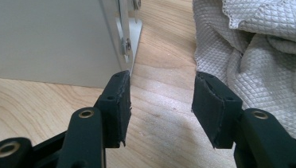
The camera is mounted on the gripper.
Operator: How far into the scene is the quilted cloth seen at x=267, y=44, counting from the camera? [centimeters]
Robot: It's 12.2 cm away.
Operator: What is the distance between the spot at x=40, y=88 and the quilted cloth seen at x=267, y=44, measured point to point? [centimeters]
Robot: Close to 18.2 cm.
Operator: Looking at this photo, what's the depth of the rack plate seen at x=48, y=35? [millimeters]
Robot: Approximately 90 mm.
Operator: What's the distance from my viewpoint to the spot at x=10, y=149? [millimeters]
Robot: Close to 54 mm.
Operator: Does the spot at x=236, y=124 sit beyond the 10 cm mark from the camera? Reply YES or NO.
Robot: NO.
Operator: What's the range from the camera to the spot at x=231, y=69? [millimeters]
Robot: The spot at x=231, y=69 sits about 130 mm away.
